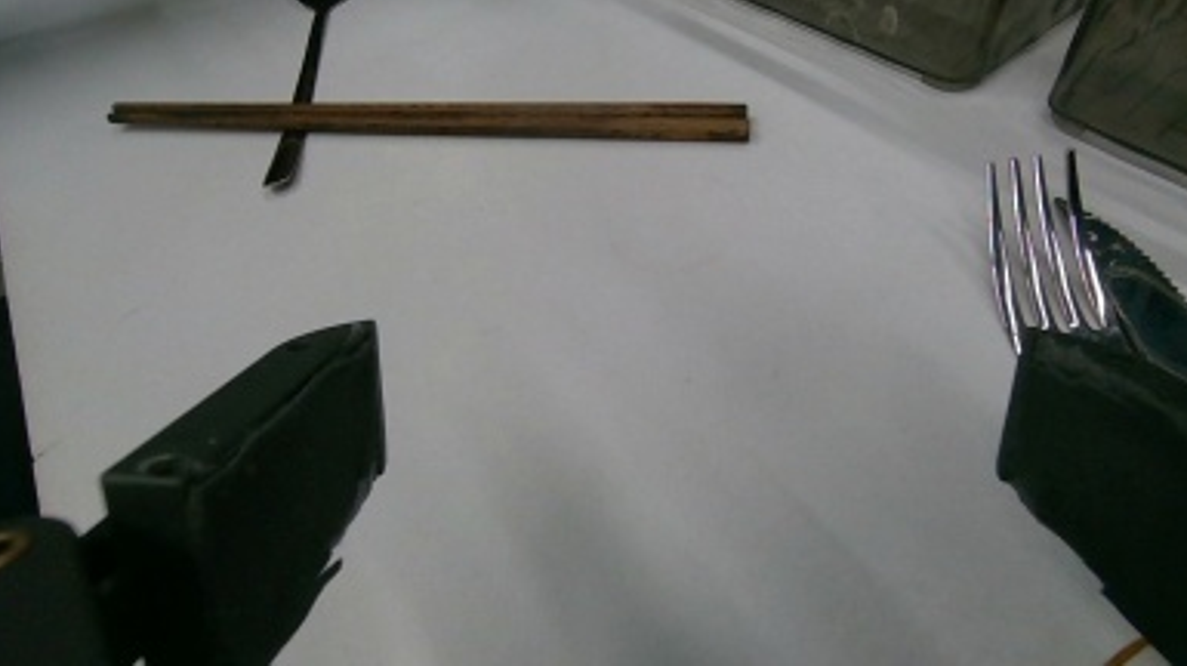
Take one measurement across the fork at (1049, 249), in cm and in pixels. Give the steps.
Actual span ≈ 2.3 cm
Endpoints: (990, 263), (1086, 241)
Apparent span = √((1086 - 990)² + (263 - 241)²) = 98 px
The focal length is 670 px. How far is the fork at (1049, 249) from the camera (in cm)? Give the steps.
Distance = focal length × actual span / apparent span = 670 × 2.3 / 98 = 15.7 cm
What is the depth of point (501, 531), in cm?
14.0
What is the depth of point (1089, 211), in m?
0.169
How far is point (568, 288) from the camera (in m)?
0.179
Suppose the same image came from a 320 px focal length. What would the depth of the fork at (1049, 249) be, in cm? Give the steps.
Distance = focal length × actual span / apparent span = 320 × 2.3 / 98 = 7.5 cm
